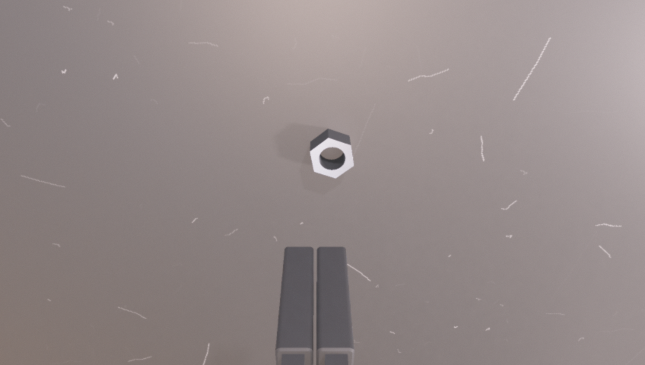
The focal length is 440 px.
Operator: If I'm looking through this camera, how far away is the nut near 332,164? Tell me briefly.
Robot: I'd estimate 21.6 cm.
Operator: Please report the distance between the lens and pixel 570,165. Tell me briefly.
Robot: 22.4 cm or so.
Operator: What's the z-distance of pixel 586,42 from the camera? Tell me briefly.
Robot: Somewhere near 19.0 cm.
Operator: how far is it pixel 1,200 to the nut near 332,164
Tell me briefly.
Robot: About 17.5 cm apart.
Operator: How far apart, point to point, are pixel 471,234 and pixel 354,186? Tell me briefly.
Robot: Around 7.5 cm, point to point.
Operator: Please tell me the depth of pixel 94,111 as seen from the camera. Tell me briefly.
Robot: About 20.5 cm.
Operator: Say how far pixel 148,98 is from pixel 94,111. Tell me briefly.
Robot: Approximately 2.7 cm.
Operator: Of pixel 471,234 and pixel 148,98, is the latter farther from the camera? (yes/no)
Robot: no
